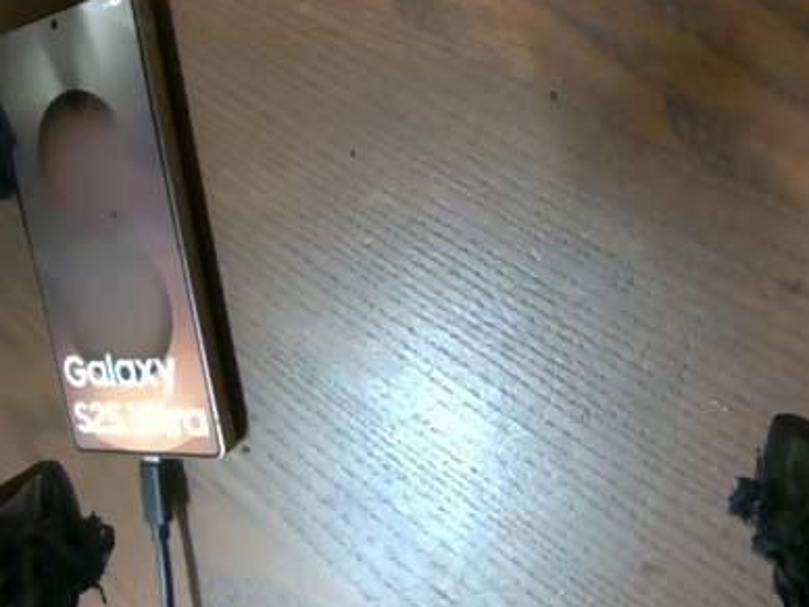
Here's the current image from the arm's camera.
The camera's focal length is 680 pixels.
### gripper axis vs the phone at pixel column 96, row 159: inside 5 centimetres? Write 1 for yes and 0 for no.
0

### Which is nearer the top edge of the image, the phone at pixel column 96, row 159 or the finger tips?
The phone at pixel column 96, row 159.

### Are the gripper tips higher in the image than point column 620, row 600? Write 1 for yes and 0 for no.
1.

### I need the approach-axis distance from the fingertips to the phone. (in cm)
Approximately 15.2 centimetres.

